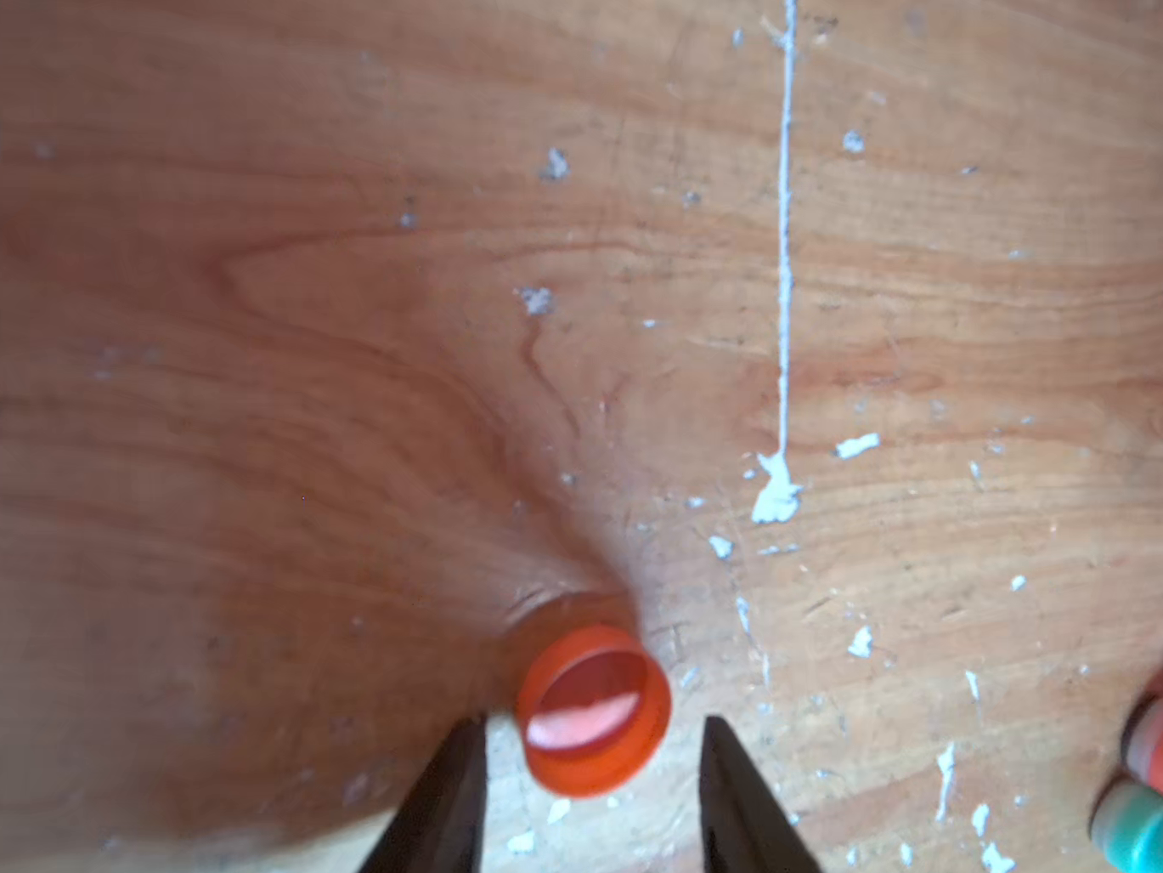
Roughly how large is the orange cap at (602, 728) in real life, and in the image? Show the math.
Actual size ≈ 2.8 cm
Opposite edges: (539, 655), (639, 770)
Apparent size = √((639 - 539)² + (770 - 655)²) = 152 px
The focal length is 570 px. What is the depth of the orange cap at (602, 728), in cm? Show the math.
Distance = focal length · actual size / apparent size = 570 · 2.8 / 152 = 10.5 cm
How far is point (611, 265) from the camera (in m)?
0.090
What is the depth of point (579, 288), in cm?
8.8
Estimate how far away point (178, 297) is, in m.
0.070
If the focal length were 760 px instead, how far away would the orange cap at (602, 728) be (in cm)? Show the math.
Distance = focal length · actual size / apparent size = 760 · 2.8 / 152 = 14.0 cm
